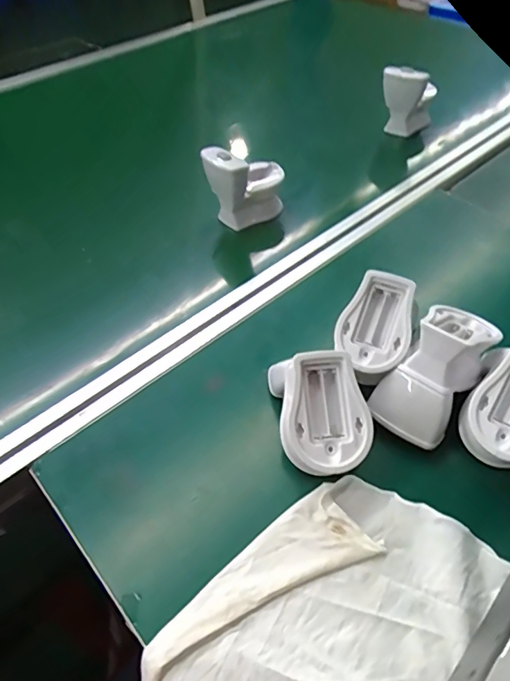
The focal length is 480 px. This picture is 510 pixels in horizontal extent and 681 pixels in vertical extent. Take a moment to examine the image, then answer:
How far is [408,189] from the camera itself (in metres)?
0.651

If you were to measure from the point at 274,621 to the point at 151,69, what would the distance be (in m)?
1.136

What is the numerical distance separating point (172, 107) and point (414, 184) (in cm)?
81.2

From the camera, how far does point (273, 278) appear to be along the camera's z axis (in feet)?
1.793

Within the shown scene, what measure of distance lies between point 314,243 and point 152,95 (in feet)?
2.611

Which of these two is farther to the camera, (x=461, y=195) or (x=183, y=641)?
(x=461, y=195)

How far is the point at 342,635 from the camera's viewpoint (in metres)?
0.316

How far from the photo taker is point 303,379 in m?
0.363

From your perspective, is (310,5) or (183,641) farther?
(310,5)

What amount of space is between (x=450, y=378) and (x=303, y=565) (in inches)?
7.17

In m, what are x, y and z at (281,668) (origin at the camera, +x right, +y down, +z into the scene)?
(0.017, 0.208, 0.304)

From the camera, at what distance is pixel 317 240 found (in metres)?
0.587

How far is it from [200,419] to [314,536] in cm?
22.6

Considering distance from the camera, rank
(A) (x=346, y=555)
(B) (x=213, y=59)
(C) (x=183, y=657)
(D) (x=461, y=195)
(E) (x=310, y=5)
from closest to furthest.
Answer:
(C) (x=183, y=657), (A) (x=346, y=555), (D) (x=461, y=195), (B) (x=213, y=59), (E) (x=310, y=5)

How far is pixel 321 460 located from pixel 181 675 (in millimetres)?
164

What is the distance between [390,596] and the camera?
331mm

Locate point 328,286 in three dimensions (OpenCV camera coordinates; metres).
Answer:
(0.089, -0.066, 0.582)

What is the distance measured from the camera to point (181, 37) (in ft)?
3.605

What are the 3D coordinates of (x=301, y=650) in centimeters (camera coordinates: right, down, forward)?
(3.1, 20.2, 31.3)

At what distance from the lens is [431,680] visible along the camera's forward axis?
300 millimetres

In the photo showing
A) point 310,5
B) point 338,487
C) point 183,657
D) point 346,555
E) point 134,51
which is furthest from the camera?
point 310,5

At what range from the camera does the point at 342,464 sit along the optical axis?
1.145ft

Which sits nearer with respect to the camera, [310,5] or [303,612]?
[303,612]
